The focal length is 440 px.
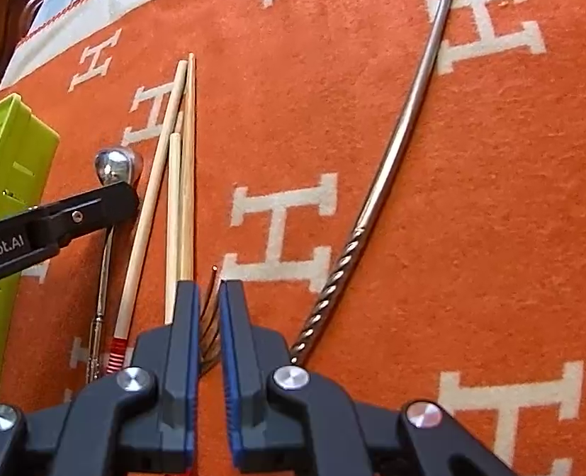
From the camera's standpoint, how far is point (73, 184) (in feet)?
0.79

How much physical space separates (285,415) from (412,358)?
62mm

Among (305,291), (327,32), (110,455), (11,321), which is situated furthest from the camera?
(11,321)

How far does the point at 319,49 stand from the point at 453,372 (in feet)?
0.47

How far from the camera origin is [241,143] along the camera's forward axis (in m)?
0.19

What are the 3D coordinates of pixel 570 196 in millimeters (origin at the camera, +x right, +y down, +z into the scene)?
(90, -9, 119)

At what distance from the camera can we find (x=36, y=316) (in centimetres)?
22.1

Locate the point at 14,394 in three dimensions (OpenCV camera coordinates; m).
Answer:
(-0.160, 0.102, 0.211)

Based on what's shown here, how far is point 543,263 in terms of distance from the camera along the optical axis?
0.388ft

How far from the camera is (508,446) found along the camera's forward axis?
10.7 centimetres

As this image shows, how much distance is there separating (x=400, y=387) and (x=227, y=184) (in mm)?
109

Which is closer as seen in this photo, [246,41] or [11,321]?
[246,41]

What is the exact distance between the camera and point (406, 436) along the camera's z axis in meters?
0.07

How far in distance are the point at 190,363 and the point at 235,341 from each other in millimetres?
12

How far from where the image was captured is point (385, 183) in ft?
0.48

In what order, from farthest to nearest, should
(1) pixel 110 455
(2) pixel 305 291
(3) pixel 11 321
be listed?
(3) pixel 11 321 > (2) pixel 305 291 > (1) pixel 110 455

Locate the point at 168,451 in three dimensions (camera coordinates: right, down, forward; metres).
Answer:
(-0.021, 0.040, 0.071)

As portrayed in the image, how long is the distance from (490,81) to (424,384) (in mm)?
106

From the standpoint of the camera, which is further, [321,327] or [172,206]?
[172,206]

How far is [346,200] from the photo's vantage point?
0.513 feet

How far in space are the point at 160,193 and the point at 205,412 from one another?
10.6cm

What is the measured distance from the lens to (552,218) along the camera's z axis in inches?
4.73
